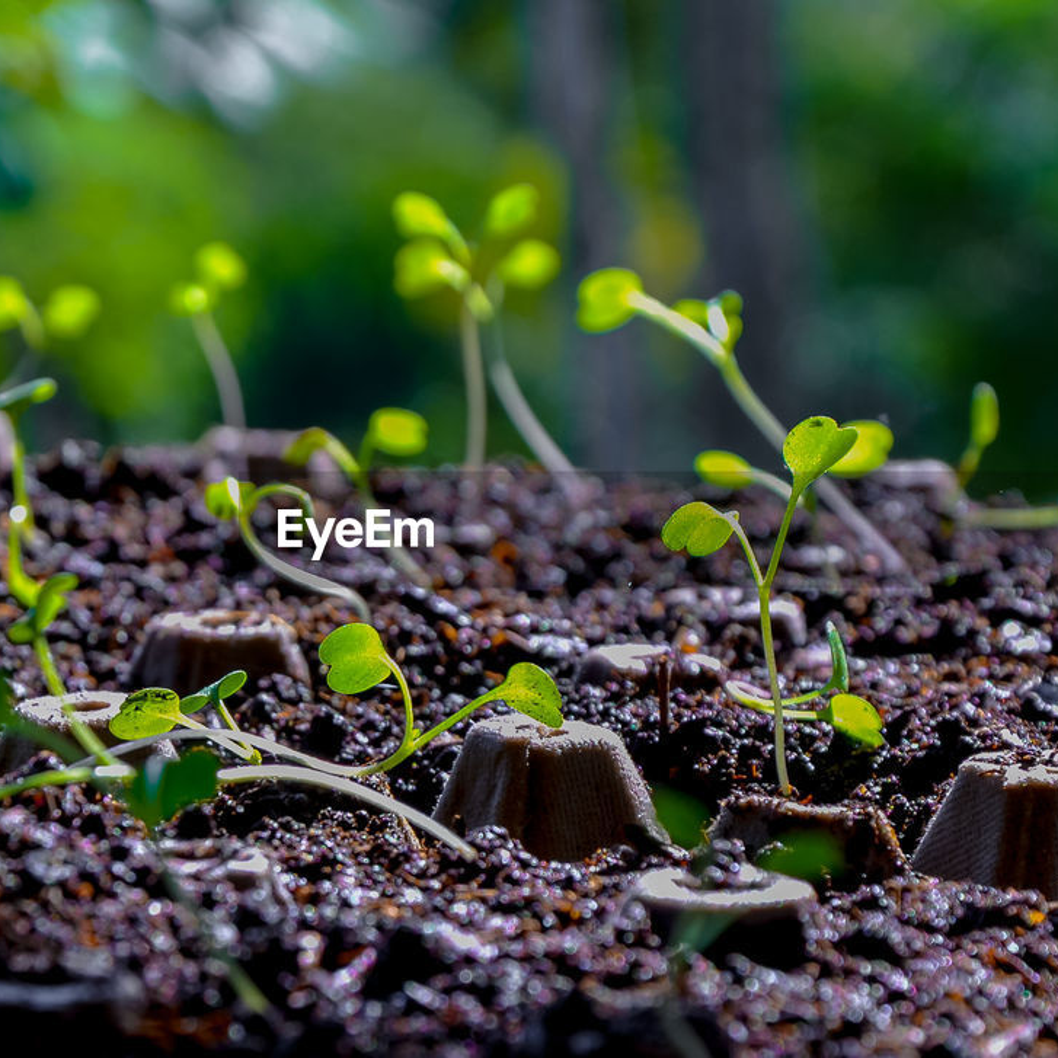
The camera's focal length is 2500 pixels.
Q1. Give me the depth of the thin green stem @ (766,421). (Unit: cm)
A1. 41.4 cm.

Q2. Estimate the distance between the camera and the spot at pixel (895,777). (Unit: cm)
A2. 31.4 cm.

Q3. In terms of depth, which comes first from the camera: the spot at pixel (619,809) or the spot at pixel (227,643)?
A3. The spot at pixel (619,809) is closer to the camera.

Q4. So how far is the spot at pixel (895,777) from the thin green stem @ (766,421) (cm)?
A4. Looks like 11.2 cm.

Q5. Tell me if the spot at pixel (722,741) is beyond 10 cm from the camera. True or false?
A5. true

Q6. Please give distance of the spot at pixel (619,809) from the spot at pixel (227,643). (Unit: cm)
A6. I get 7.4 cm.

